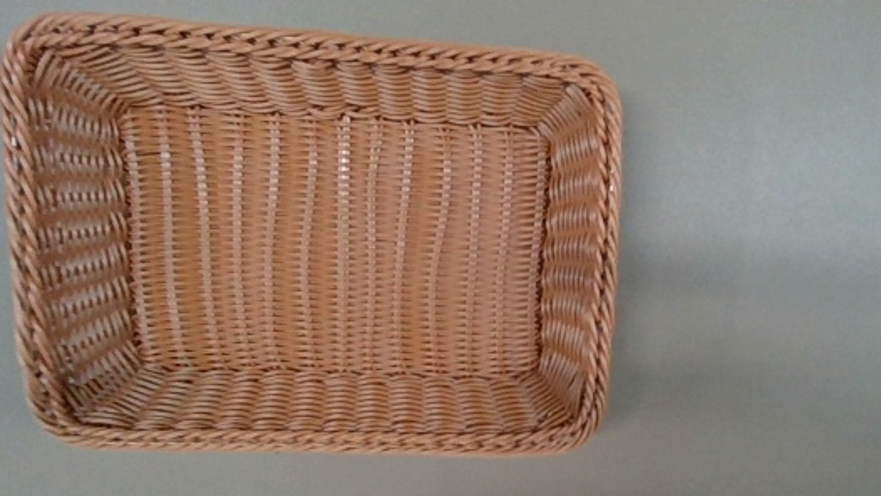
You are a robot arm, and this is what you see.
The basket width? Report lengths in centimeters.
~24.5cm

